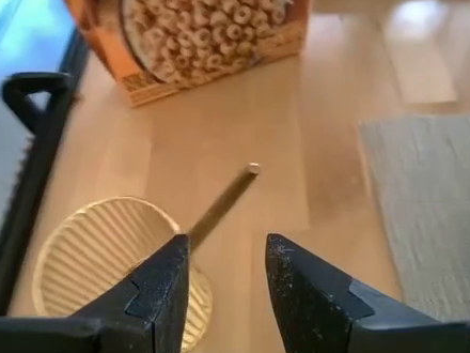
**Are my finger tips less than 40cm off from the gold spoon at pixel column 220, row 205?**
Yep

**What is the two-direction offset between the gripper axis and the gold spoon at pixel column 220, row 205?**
1.1cm right, 5.8cm down

